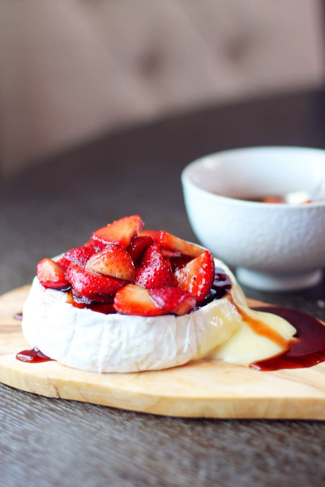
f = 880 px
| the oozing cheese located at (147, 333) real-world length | 13 centimeters |
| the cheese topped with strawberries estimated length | 13 centimeters |
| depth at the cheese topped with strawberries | 43 centimeters |
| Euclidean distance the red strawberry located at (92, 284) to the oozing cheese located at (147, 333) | 4 centimeters |
